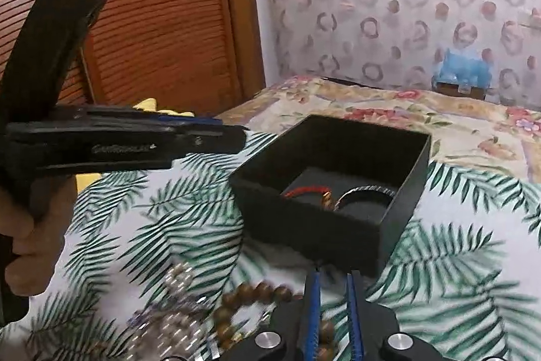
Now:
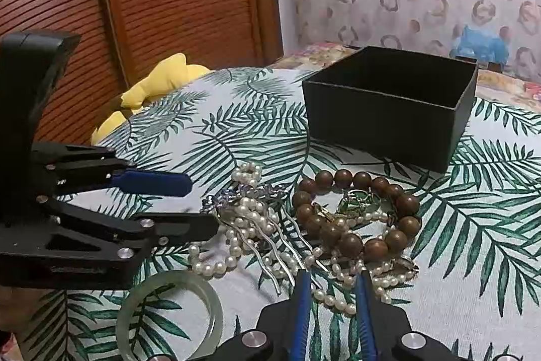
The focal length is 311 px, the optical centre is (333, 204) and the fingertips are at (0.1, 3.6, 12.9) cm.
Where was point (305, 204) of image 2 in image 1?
[224, 323]
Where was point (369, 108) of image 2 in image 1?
[290, 214]
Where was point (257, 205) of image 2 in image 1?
[182, 319]
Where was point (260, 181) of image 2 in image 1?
[190, 286]
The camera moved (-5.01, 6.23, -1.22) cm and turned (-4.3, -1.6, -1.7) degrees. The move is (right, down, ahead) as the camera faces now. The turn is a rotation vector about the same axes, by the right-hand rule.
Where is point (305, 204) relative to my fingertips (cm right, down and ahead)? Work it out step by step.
In image 1: (224, 323)
Lens distortion: too large to triangulate
Estimated depth ~ 19.9 cm
Right of the camera = (x - centre x) * depth / focal length = (305 - 333) * 19.9 / 311 = -1.8 cm
Down from the camera = (y - centre y) * depth / focal length = (204 - 204) * 19.9 / 311 = 0.0 cm
Offset = (right, down, depth) - fingertips = (-1.8, 0.0, 19.9) - (0.1, 3.6, 12.9) = (-1.9, -3.6, 7.0) cm
If I closed now, would that point be between the fingertips? no
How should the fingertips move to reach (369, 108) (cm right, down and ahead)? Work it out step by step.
In image 1: (290, 214)
Lens distortion: small
Corrected for the turn = (290, 214) rotated by (4.3, 1.6, 1.7) degrees = (299, 190)
Shift in y = 190 - 108 = 82 px
Pixels from centre = 190 - 204 = -14 px
Depth = (focal length * move down - pixels from centre * move ahead) / shift = (311 * 6.23 - (-14) * (-1.22)) / 82 = (1937.53 - 17.08) / 82 = 1920.45 / 82 = 23.4 cm
Right of the camera ~ 2.8 cm
Down from the camera ~ -7.5 cm
Offset = (right, down, depth) - fingertips = (2.8, -7.5, 23.4) - (0.1, 3.6, 12.9) = (2.7, -11.1, 10.5) cm
If I closed now, would that point be between the fingertips? no
